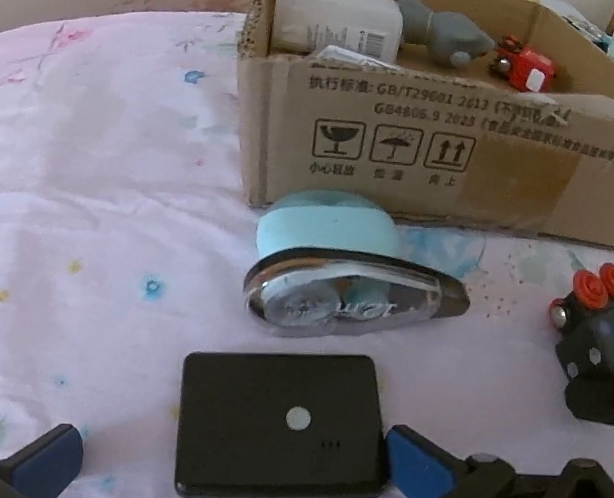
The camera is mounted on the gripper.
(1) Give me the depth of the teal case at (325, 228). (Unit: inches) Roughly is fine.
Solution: 7 inches.
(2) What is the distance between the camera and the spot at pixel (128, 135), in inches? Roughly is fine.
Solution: Maybe 9 inches.
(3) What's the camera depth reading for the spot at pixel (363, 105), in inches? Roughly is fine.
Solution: About 7 inches.
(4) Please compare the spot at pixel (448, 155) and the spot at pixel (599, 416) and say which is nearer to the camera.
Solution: Going with the spot at pixel (599, 416).
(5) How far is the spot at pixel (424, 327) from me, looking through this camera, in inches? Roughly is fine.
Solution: 7 inches.
